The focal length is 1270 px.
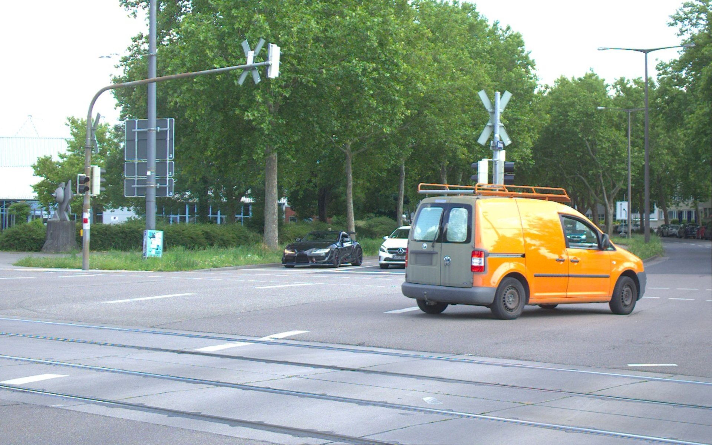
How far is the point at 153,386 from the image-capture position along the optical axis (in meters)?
11.2

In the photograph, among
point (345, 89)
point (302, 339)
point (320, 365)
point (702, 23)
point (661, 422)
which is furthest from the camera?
point (702, 23)

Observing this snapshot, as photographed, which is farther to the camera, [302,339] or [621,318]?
[621,318]

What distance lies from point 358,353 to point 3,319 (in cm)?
632

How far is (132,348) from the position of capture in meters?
14.6

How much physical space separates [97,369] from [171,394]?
6.52ft

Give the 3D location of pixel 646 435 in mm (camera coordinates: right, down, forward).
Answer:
(2107, 1557, 9154)

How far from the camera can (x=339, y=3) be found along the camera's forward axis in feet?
164

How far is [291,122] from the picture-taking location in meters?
50.7

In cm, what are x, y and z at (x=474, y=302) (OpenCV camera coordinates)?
(169, 118, 1775)

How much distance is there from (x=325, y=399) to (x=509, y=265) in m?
7.87

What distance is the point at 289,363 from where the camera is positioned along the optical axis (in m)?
13.2

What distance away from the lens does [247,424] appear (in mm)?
9252

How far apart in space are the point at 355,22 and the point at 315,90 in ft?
9.63

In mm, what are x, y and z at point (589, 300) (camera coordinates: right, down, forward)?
(3571, 1243, 19202)

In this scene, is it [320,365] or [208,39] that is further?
[208,39]

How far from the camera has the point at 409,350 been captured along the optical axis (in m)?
14.6

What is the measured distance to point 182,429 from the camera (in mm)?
9122

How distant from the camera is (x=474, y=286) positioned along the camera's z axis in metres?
17.7

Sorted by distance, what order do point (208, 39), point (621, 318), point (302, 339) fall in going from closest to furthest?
point (302, 339) < point (621, 318) < point (208, 39)

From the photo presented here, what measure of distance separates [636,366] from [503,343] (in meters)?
2.40

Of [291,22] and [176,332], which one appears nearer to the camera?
[176,332]

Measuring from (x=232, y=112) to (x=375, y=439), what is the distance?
41506 mm
